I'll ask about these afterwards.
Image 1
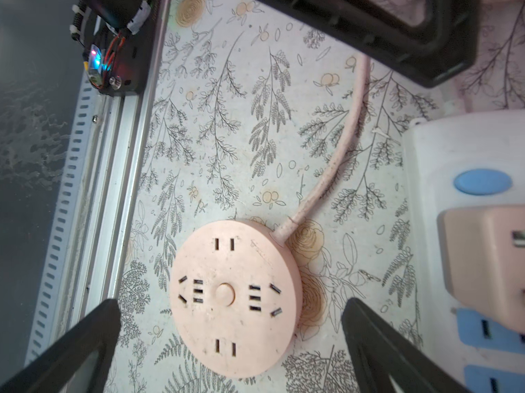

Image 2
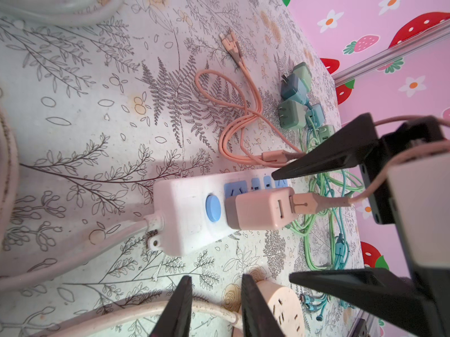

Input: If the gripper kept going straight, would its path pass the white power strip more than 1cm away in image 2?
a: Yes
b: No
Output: a: Yes
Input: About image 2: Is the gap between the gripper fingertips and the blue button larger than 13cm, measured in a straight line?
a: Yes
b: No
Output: b: No
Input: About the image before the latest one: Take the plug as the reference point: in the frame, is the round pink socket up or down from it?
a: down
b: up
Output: a: down
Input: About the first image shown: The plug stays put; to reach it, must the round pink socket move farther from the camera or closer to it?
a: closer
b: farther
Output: a: closer
